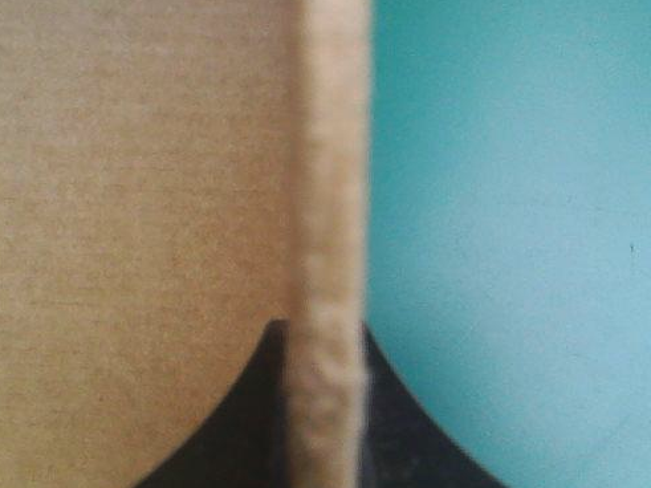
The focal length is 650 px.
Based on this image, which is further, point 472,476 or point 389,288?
point 389,288

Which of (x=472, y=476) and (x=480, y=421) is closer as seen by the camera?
(x=472, y=476)

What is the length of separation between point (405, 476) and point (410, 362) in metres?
0.299

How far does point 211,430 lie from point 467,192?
32.6 centimetres

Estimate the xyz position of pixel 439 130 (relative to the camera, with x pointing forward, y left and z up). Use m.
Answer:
(0.406, -0.071, 0.071)

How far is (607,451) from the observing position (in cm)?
33.3

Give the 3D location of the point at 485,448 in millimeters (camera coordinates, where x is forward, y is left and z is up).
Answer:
(346, -81, -103)

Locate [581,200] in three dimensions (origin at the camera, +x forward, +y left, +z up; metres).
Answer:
(0.372, -0.143, 0.025)

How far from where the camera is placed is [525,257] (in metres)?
0.370

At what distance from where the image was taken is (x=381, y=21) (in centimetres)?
44.2

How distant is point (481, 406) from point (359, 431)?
284 millimetres

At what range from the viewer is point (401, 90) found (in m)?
0.422

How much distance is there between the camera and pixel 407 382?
365 millimetres

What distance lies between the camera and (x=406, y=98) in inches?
16.49

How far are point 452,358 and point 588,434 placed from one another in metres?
0.073

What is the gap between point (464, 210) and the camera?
0.387 meters

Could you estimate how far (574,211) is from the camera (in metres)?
0.371

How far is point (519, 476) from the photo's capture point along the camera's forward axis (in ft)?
1.112

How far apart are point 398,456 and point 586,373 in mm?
297
